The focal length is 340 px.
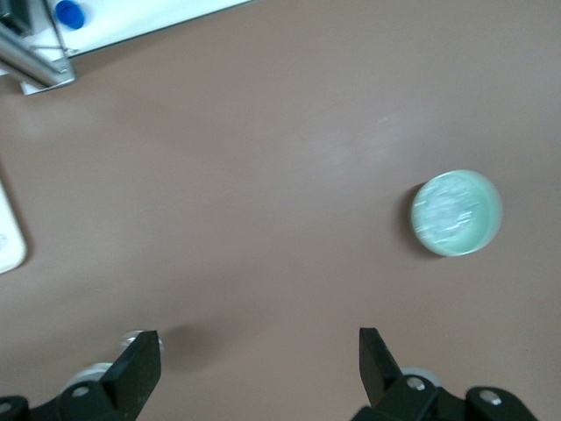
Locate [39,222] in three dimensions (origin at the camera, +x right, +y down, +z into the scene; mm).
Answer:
(-404, 17, 559)

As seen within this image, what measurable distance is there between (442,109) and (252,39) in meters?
0.350

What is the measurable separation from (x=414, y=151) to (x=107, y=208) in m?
0.531

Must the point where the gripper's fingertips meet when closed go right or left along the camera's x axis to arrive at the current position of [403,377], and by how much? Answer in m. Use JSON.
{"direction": "right", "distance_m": 0.049}

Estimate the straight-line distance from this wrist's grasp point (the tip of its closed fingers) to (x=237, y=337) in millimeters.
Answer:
443

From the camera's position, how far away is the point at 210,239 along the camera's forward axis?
57.2 centimetres

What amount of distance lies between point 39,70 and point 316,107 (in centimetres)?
42.5

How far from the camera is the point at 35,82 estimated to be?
1.712 ft

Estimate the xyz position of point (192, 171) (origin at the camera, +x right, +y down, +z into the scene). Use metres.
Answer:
(-0.152, -0.068, 0.571)

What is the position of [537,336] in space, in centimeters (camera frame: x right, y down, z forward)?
(45.5, 22.2, 59.9)

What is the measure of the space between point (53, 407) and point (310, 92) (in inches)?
21.97

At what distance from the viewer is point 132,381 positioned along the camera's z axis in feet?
0.397

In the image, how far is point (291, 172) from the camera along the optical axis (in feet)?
1.897

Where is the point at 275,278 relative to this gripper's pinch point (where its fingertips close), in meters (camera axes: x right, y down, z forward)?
(-0.001, 0.053, 0.413)

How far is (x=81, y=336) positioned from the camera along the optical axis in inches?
22.11

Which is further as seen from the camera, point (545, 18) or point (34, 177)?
point (545, 18)

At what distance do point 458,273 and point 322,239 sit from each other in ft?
0.818

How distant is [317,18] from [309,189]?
0.294m

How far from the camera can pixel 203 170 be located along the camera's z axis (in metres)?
0.571

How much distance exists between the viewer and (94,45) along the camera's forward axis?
0.558 metres

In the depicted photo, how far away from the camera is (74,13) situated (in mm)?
534

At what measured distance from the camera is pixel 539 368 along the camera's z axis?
0.599 meters

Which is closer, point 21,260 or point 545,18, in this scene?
point 21,260

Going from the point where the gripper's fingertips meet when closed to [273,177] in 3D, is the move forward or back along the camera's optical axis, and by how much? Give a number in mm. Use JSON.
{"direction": "forward", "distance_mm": 413}
